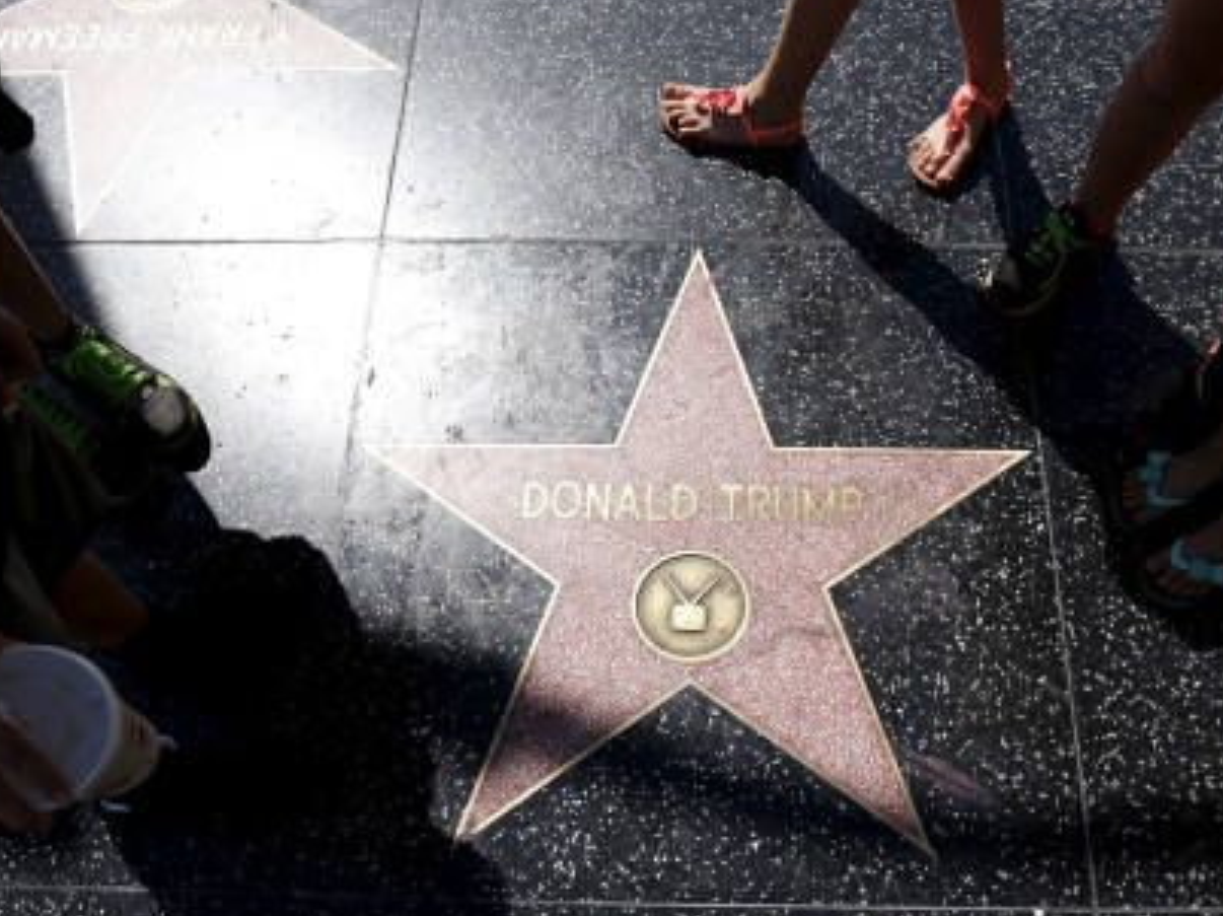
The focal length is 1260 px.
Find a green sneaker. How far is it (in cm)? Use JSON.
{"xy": [132, 397], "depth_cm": 165.3}
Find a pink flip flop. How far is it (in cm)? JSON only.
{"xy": [740, 114], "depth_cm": 191.4}
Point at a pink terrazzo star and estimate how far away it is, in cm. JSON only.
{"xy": [698, 567], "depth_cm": 163.6}
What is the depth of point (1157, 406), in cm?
173.2
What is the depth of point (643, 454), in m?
1.709
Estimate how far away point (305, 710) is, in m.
1.563
